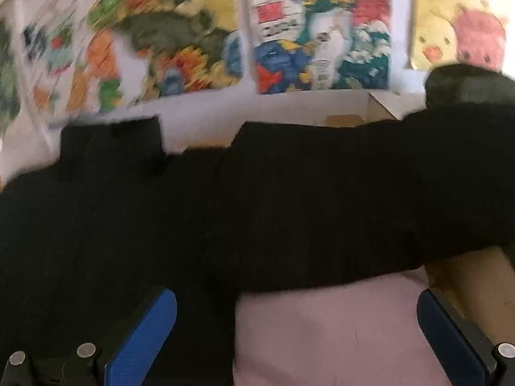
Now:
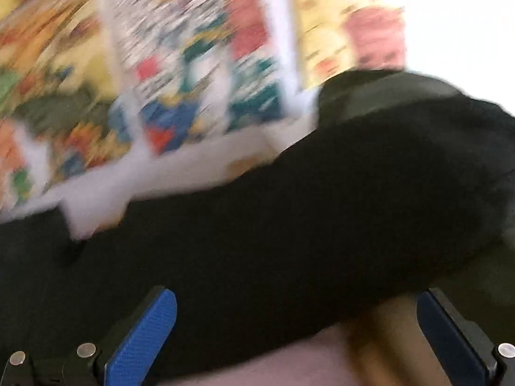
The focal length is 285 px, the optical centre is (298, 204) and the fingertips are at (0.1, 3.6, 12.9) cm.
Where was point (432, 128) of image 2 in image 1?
out of view
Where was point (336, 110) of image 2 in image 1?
[448, 93]
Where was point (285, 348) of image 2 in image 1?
[380, 278]
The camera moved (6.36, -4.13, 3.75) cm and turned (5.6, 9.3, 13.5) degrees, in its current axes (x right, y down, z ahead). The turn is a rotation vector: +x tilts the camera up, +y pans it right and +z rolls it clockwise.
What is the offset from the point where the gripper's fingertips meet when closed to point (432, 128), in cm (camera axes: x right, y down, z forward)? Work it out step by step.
Same point in image 1: out of view, so can't triangulate
Depth ≈ 20.7 cm
Right of the camera ≈ 10.9 cm
Down from the camera ≈ -6.2 cm
From the fingertips = (right, down, depth) − fingertips = (10.9, -6.2, 20.7) − (0.1, 3.6, 12.9) = (10.8, -9.8, 7.8) cm
Between the fingers? no
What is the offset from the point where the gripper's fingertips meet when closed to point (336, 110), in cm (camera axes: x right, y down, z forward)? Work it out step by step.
Same point in image 1: (448, 93)
Lens distortion: too large to triangulate
Depth ≈ 30.9 cm
Right of the camera ≈ 4.4 cm
Down from the camera ≈ -10.8 cm
From the fingertips = (right, down, depth) − fingertips = (4.4, -10.8, 30.9) − (0.1, 3.6, 12.9) = (4.3, -14.4, 18.0) cm
Between the fingers? no
